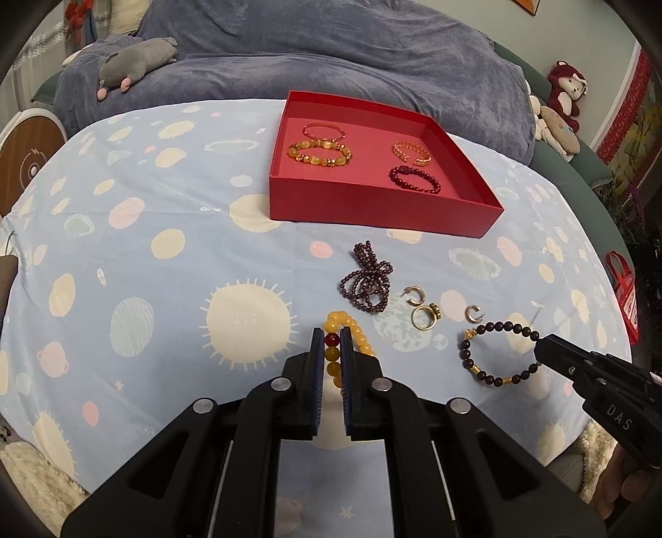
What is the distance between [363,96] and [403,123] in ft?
1.650

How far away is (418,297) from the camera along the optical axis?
0.207 metres

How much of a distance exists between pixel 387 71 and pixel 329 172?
3.486 feet

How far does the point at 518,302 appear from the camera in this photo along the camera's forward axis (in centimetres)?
22.5

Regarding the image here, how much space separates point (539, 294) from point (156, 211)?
44.5cm

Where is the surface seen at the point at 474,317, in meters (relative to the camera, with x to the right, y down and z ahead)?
(0.131, 0.044, 0.205)

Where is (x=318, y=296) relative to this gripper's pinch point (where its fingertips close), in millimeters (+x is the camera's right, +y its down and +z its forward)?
(-10, -14, 61)

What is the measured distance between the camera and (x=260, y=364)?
0.155 metres

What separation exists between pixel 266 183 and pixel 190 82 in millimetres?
790

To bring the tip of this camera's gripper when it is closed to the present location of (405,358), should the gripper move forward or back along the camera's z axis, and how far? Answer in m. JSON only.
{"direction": "forward", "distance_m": 0.044}

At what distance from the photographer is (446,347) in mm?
185

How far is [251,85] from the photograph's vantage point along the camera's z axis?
2.155 feet

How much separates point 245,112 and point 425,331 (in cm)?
41.3

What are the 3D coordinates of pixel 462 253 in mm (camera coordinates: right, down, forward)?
(140, -17, 247)

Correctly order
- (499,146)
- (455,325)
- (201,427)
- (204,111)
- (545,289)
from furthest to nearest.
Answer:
(499,146) → (204,111) → (545,289) → (455,325) → (201,427)

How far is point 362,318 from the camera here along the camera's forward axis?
188 mm

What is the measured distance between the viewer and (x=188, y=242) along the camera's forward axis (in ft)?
0.642

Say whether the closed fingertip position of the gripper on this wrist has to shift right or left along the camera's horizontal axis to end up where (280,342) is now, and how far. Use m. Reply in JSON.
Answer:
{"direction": "left", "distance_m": 0.035}

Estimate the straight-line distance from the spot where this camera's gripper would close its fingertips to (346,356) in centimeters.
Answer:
3.7

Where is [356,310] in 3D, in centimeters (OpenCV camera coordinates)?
(1.8, 3.1, 19.1)

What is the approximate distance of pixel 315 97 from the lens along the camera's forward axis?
12.86 inches

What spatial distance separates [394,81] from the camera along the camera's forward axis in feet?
2.561

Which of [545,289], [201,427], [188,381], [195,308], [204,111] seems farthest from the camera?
[204,111]

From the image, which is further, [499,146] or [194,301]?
[499,146]

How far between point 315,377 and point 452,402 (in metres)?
0.048

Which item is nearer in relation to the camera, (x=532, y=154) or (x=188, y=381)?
(x=188, y=381)
